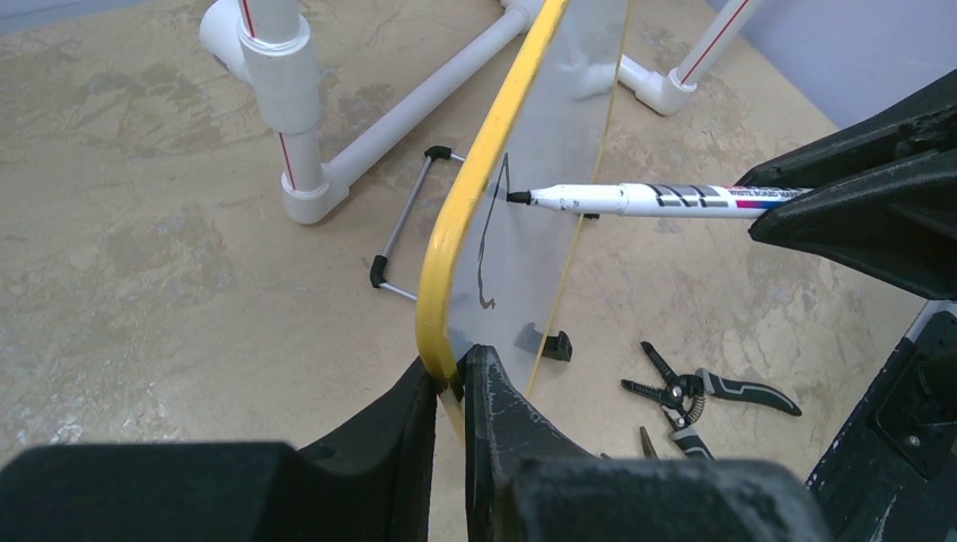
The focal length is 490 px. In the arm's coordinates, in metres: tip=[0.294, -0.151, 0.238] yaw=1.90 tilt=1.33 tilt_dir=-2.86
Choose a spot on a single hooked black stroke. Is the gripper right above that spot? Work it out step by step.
Single hooked black stroke: at (481, 256)
Where the gripper would land: (459, 354)
Offset right in the picture ≈ 0.000 m
Offset up in the picture ≈ 0.017 m
Picture right, in the arm's axes = (cos(yaw), sin(yaw)) = (cos(1.90), sin(1.90)) = (-0.323, 0.946)
Picture up, in the arm's axes = (-sin(yaw), cos(yaw)) = (-0.946, -0.323)
Move = offset right × picture right + offset up × picture up = 0.000 × (-0.323, 0.946) + 0.017 × (-0.946, -0.323) = (-0.016, -0.005) m
Goal = tip + move = (0.294, -0.151) + (-0.016, -0.005) = (0.278, -0.156) m
Distance to move = √((-0.016)² + (-0.005)²) = 0.017 m
Lined up (within 0.02 m)? 0.017 < 0.02, so yes
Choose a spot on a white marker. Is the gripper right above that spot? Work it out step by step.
White marker: at (655, 200)
Where the gripper would land: (459, 354)
Offset right in the picture ≈ 0.051 m
Offset up in the picture ≈ 0.039 m
Picture right, in the arm's axes = (cos(yaw), sin(yaw)) = (cos(1.90), sin(1.90)) = (-0.323, 0.946)
Picture up, in the arm's axes = (-sin(yaw), cos(yaw)) = (-0.946, -0.323)
Move = offset right × picture right + offset up × picture up = 0.051 × (-0.323, 0.946) + 0.039 × (-0.946, -0.323) = (-0.053, 0.036) m
Goal = tip + move = (0.294, -0.151) + (-0.053, 0.036) = (0.241, -0.115) m
Distance to move = √((-0.053)² + 0.036²) = 0.064 m
Lined up (within 0.02 m)? 0.064 ≥ 0.02, so no
